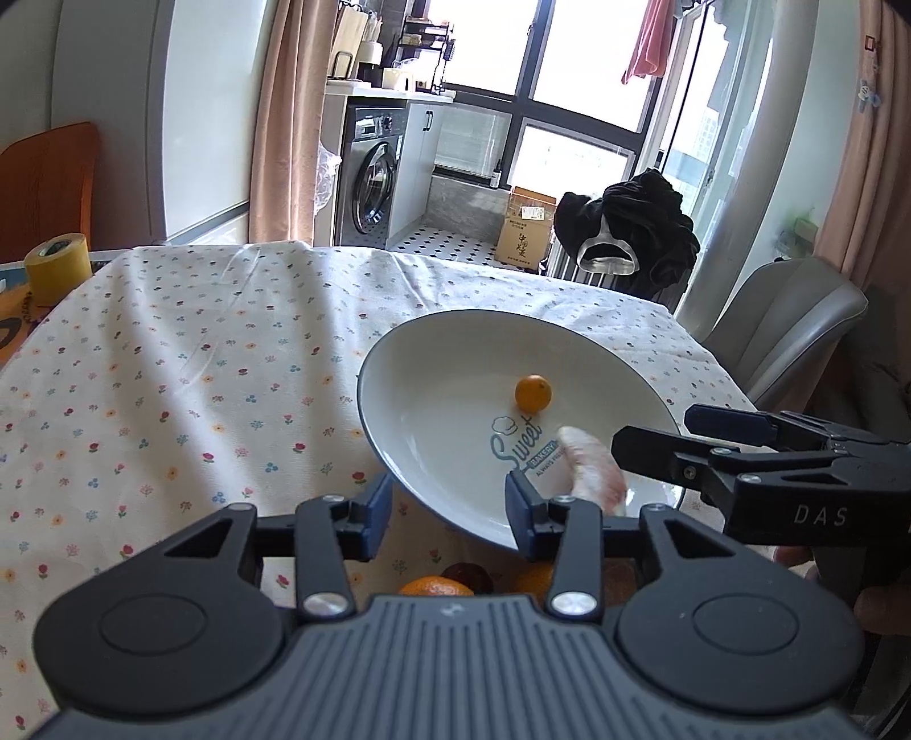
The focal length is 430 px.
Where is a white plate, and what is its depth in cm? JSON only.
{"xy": [398, 410], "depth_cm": 24.6}
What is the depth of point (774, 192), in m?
0.882
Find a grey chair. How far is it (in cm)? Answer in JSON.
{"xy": [791, 325], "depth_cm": 83.6}
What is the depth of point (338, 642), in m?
0.050
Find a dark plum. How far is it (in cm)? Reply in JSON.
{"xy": [468, 574], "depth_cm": 17.5}
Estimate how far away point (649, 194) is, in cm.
106.2
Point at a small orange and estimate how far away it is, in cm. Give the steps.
Pixel: (534, 393)
Edges: (528, 375), (538, 413)
Apparent span = sqrt((538 - 528)**2 + (413 - 375)**2) = 39 px
Physical span ~ 2.7 cm
Depth = focal length * physical span / apparent span = 430 * 2.7 / 39 = 29.8 cm
